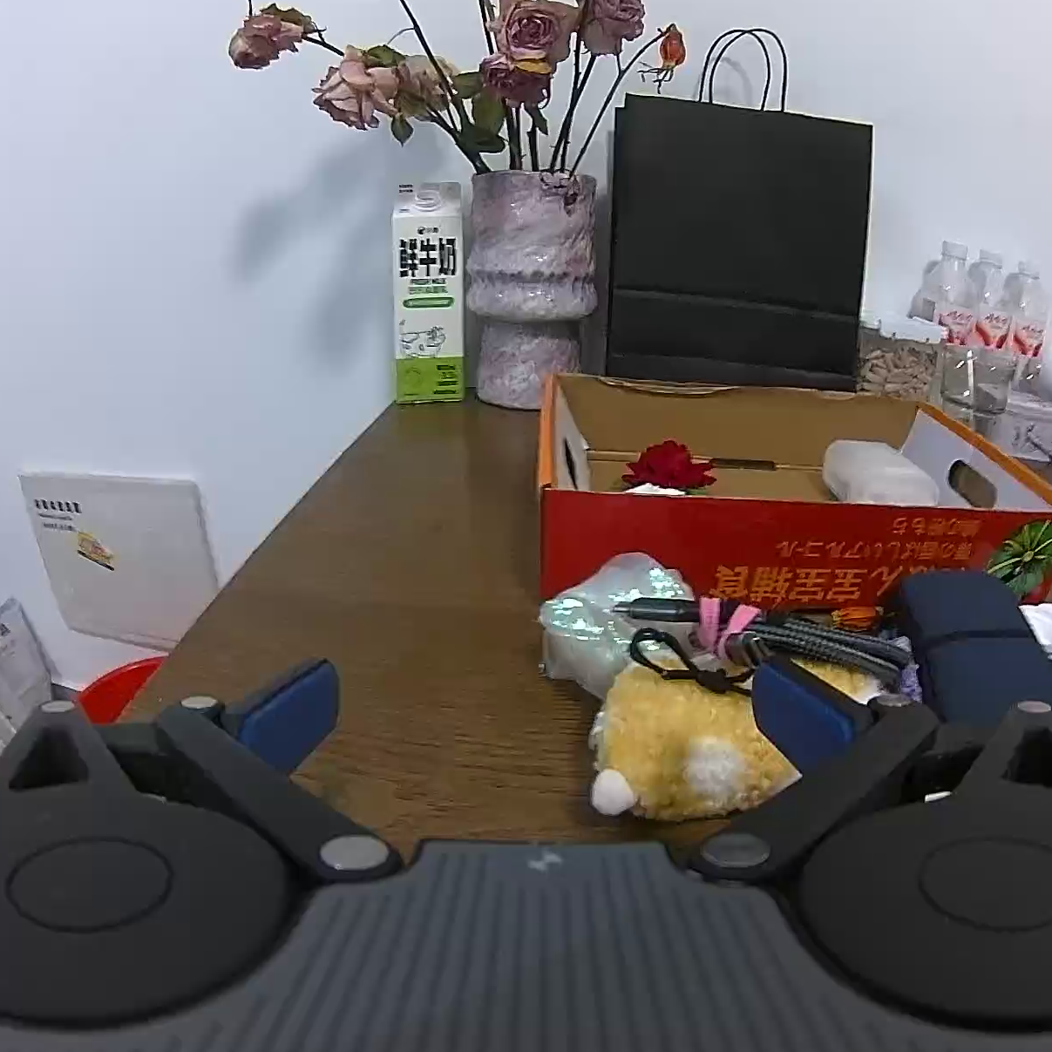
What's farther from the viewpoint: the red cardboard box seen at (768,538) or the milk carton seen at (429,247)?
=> That's the milk carton.
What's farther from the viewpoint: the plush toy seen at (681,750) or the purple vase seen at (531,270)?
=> That's the purple vase.
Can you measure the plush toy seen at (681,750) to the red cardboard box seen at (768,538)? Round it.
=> I get 15 cm.
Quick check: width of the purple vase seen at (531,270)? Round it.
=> Around 13 cm, I'd say.
